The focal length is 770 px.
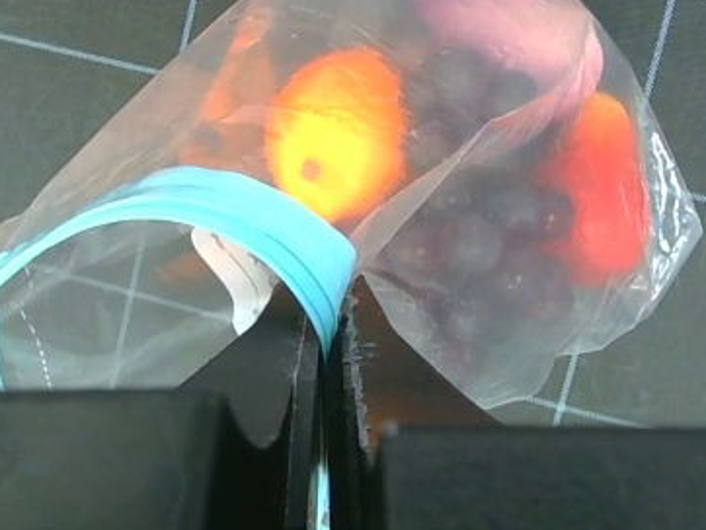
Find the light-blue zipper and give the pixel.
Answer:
(170, 205)

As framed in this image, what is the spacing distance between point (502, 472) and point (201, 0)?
35.0cm

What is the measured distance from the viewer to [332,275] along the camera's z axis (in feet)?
0.400

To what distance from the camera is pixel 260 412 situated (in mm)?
79

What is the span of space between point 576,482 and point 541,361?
1.096 feet

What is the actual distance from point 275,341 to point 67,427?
0.220ft

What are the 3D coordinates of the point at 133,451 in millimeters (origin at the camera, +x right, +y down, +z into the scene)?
(-11, 10, 41)

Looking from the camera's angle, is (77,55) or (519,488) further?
(77,55)

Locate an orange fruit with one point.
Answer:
(336, 137)

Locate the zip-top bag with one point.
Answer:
(151, 137)

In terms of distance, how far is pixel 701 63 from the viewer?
1.086ft

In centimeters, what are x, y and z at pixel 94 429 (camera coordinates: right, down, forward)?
(-1.3, 0.8, 3.7)

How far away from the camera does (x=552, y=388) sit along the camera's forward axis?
0.360m

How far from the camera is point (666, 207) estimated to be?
0.337 meters

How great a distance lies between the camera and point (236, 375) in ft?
0.296

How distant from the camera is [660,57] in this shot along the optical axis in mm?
333

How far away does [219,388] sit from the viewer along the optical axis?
8.5 centimetres
